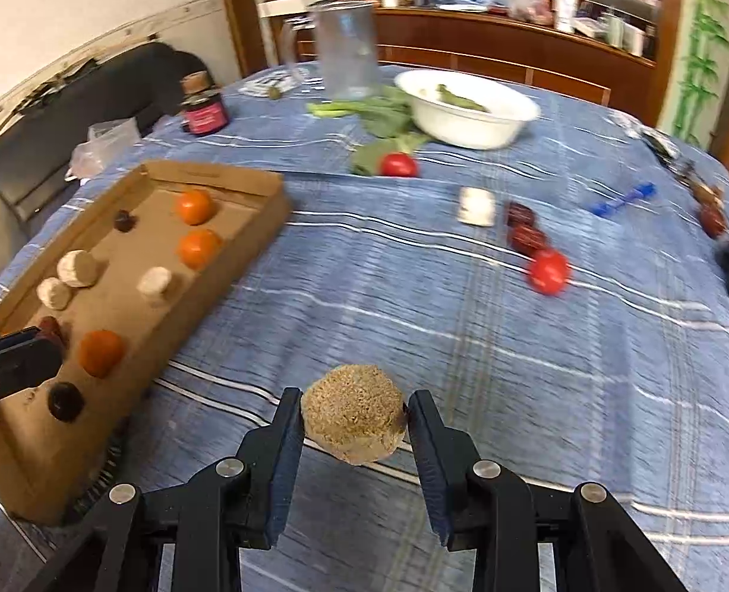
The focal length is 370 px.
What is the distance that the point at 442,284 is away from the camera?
0.235 meters

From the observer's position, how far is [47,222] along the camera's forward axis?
13.41 inches

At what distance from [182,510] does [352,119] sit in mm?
427

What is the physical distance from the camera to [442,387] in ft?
0.619

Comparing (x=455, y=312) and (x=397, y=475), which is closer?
(x=397, y=475)

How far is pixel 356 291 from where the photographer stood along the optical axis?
23.3 cm

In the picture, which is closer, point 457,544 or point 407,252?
point 457,544

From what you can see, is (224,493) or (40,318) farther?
(40,318)

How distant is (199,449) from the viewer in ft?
0.558

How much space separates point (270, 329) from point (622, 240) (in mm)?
278

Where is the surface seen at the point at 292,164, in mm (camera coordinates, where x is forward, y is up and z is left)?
(329, 126, 68)

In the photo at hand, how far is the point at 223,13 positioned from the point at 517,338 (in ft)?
6.017

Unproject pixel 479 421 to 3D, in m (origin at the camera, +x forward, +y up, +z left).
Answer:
(0.174, -0.065, -0.060)

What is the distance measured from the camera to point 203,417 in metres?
0.183

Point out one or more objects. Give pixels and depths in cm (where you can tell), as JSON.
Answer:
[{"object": "dark jar", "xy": [205, 111], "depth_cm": 41.2}, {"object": "tomato", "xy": [549, 272], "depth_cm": 21.0}, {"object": "white bowl", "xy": [469, 123], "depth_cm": 30.8}, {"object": "clear tumbler", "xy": [346, 51]}]

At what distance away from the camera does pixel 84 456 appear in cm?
14.9

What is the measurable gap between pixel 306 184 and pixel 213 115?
23.8 centimetres

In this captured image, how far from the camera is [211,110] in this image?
41.7 centimetres
